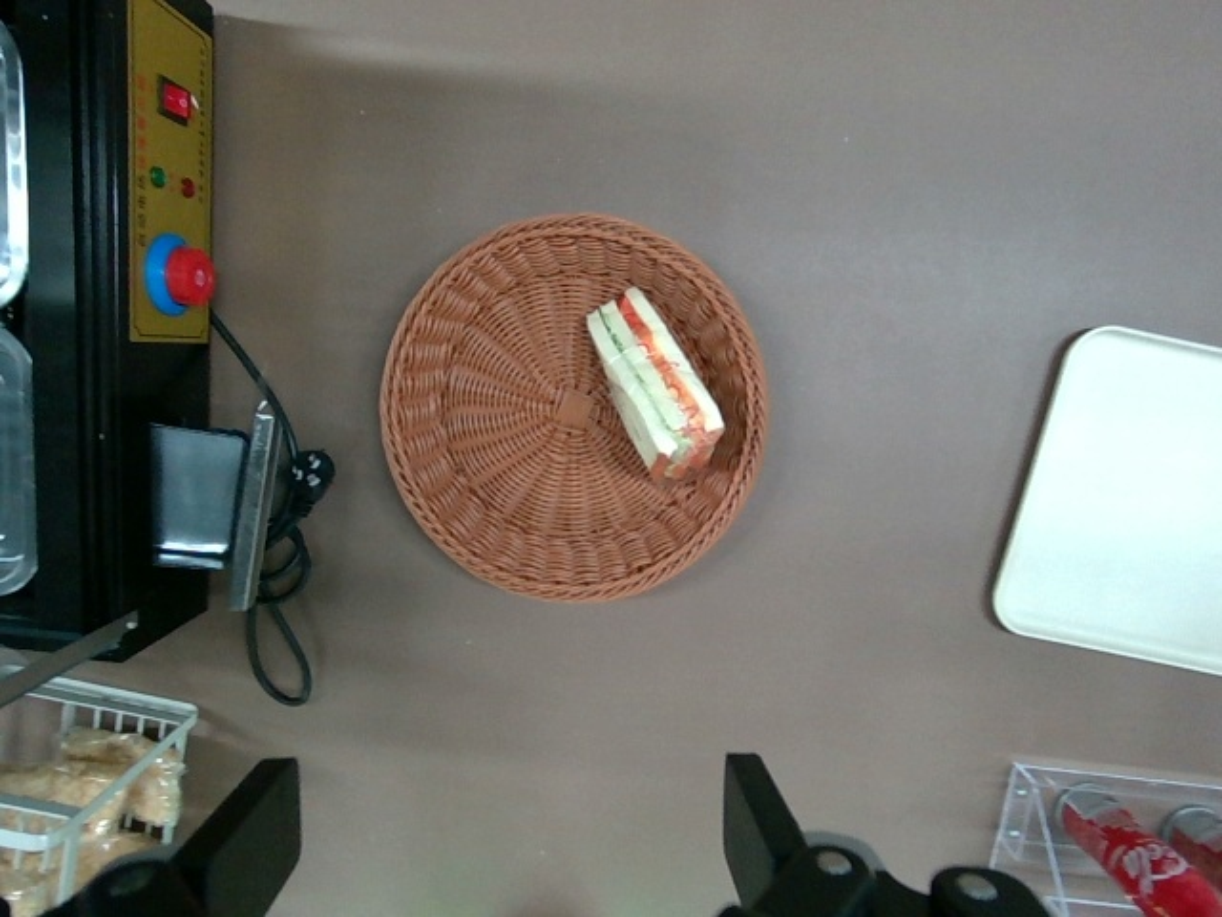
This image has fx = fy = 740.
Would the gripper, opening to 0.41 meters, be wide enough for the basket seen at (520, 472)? yes
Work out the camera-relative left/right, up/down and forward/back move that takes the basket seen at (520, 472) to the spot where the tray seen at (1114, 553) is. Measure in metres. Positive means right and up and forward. (0.499, -0.068, 0.013)
